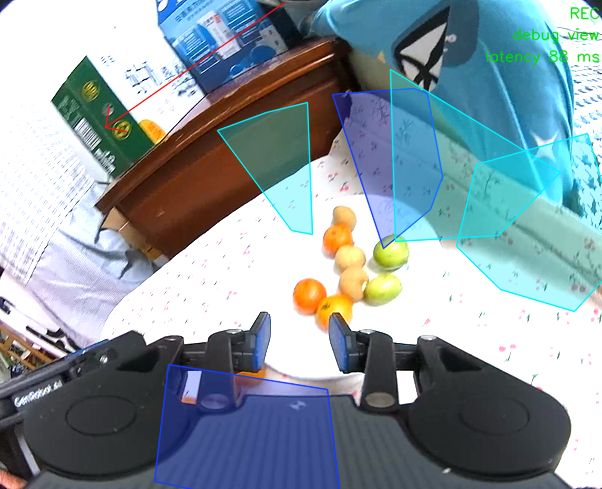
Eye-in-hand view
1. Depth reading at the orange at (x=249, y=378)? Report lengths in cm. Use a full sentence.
From the look of it, the orange at (x=249, y=378) is 22.3 cm from the camera.
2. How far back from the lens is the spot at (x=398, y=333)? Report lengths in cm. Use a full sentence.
From the viewpoint of this photo, the spot at (x=398, y=333) is 19.7 cm away.
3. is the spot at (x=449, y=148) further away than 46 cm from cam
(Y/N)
N
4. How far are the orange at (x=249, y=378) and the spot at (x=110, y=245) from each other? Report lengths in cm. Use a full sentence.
The spot at (x=110, y=245) lies at a distance from the orange at (x=249, y=378) of about 57.7 cm.
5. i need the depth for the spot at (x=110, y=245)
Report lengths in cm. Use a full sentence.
From the look of it, the spot at (x=110, y=245) is 59.0 cm from the camera.
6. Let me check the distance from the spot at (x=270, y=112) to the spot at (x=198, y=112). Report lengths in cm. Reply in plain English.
Straight-line distance, the spot at (x=270, y=112) to the spot at (x=198, y=112): 11.2 cm.
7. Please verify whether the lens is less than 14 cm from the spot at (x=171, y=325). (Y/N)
N
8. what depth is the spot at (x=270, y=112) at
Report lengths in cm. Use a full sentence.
In camera coordinates, the spot at (x=270, y=112) has a depth of 37.3 cm.
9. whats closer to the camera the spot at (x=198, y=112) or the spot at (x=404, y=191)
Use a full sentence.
For the spot at (x=198, y=112) versus the spot at (x=404, y=191), closer to the camera is the spot at (x=404, y=191).
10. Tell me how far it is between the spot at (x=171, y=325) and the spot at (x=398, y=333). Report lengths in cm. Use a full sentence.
distance from the spot at (x=171, y=325) to the spot at (x=398, y=333) is roughly 29.7 cm
